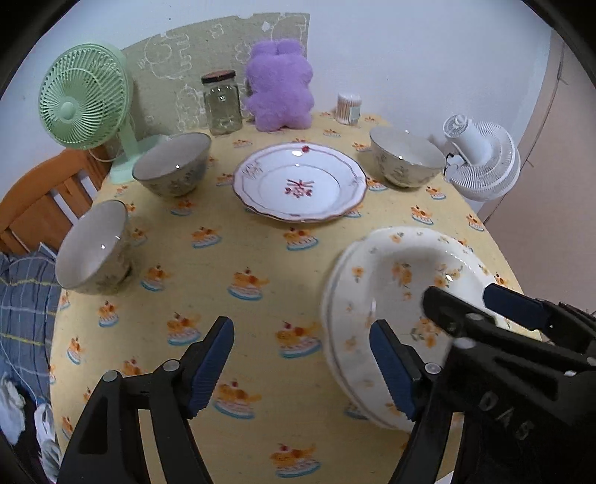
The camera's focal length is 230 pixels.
Between the spot at pixel x=262, y=187 and the yellow worktop @ x=238, y=305, the greater distance from the camera belongs to the spot at pixel x=262, y=187.
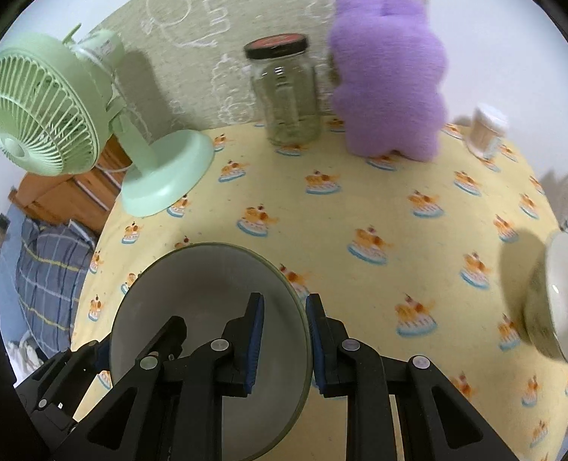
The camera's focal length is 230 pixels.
Between the spot at pixel x=239, y=422 and the spot at pixel x=96, y=143, the greater distance from the camera belongs to the spot at pixel x=96, y=143.
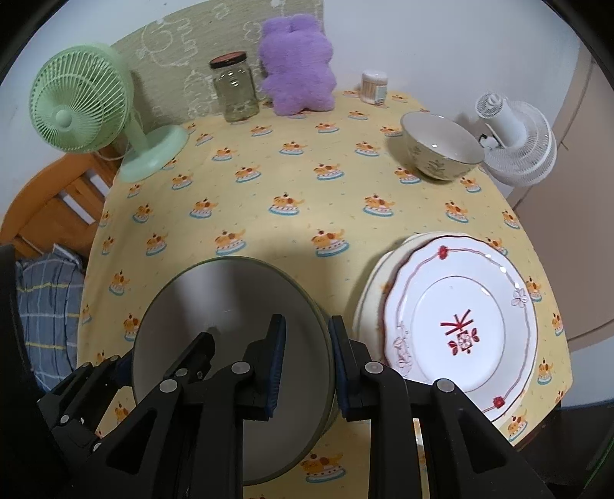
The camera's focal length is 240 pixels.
Between the spot at pixel x=226, y=138 and the cream plate @ x=370, y=292, the greater distance from the camera belongs to the spot at pixel x=226, y=138.
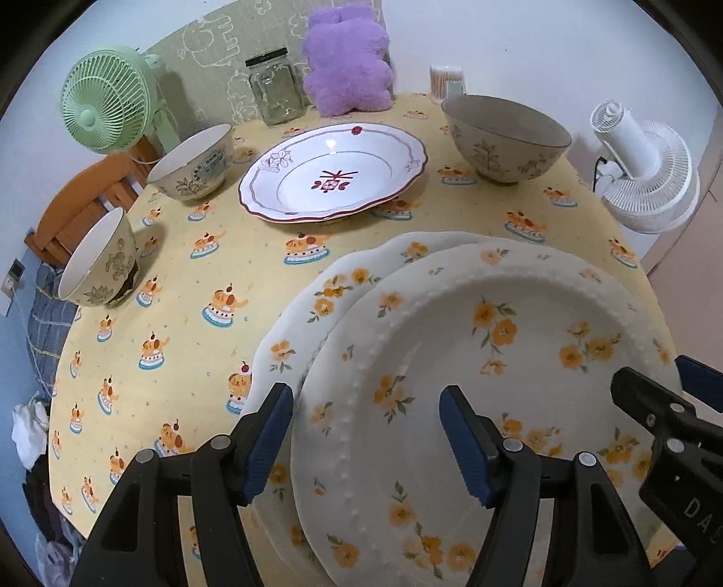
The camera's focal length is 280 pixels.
Between the red-trimmed plate @ x=335, y=181 and the large bowl @ x=506, y=140, the greater distance from the camera belongs to the red-trimmed plate.
